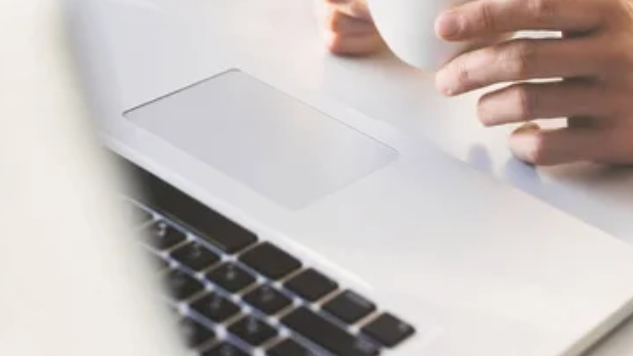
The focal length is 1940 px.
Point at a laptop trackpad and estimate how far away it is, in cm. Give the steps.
Location: (264, 136)
Edges: (128, 112), (386, 164)
Size in the image = √((386 − 128)² + (164 − 112)²) = 263 px
Physical size ≈ 12.6 cm
Distance from the camera = focal length × physical size / size in the image = 1940 × 12.6 / 263 = 92.9 cm
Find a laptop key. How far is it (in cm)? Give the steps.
Location: (190, 212)
Edges: (119, 157), (246, 246)
Size in the image = √((246 − 119)² + (246 − 157)²) = 155 px
Physical size ≈ 6.7 cm
Distance from the camera = focal length × physical size / size in the image = 1940 × 6.7 / 155 = 83.9 cm
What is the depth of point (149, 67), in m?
0.97
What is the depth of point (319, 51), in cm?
105.7
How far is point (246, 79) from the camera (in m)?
0.98
